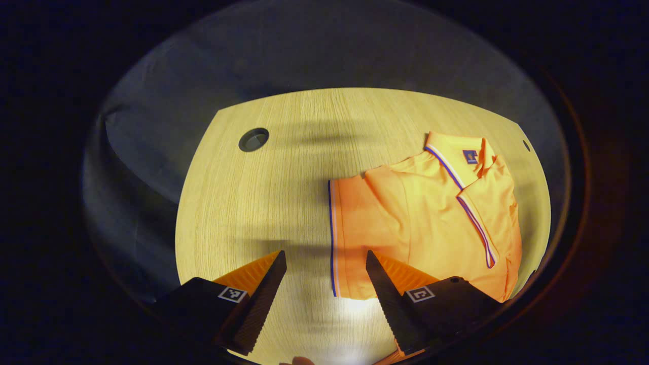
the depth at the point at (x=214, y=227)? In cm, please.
around 20.0 cm
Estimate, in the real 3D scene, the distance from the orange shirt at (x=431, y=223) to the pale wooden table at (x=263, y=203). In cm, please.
around 22.4 cm
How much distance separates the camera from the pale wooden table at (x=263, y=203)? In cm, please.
around 21.2 cm
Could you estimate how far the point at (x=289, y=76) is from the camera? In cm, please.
around 26.2 cm
